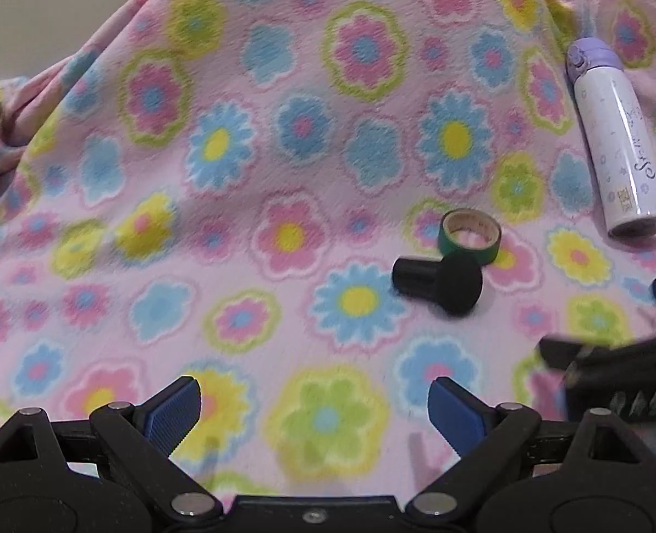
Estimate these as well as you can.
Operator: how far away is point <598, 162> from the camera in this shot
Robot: 28.7 centimetres
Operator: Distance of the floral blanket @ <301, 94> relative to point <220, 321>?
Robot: 17.8 centimetres
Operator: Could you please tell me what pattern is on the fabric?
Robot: It has a pattern of pink, blue, yellow and green flowers on a pink background.
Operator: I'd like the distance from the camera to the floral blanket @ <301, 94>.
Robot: 29.4 centimetres
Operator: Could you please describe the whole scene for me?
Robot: A pink blanket with a colourful flower print is spread out across the view, with a roll of green tape, a black knob-like object and a white bottle with a purple lid lying on it. Black gripper jaws with blue inner pads reach in from the bottom edge, and part of another dark mechanical device is visible at the right.
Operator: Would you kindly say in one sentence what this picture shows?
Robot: The picture shows a robot gripper in front of a flowery blanket with a few small objects and a bottle resting on it.
